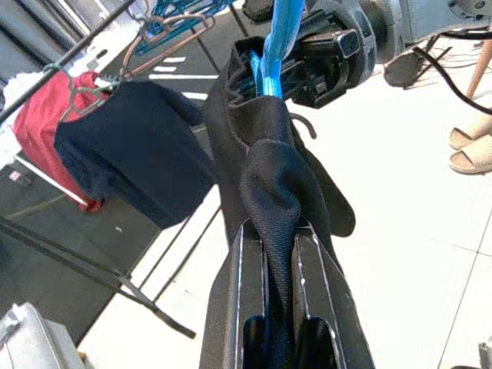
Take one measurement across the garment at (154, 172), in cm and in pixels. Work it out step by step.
Physical span ≈ 43.6 cm
Endpoints: (106, 100), (185, 217)
Apparent span = √((185 − 106)² + (217 − 100)²) = 141 px
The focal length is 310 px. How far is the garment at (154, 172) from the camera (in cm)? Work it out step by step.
Depth = focal length × physical span ÷ apparent span = 310 × 43.6 ÷ 141 = 95.9 cm
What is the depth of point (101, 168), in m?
0.894
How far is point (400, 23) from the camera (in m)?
0.213
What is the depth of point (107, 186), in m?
0.918
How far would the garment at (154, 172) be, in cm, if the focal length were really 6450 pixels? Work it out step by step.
Depth = focal length × physical span ÷ apparent span = 6450 × 43.6 ÷ 141 = 1994.5 cm
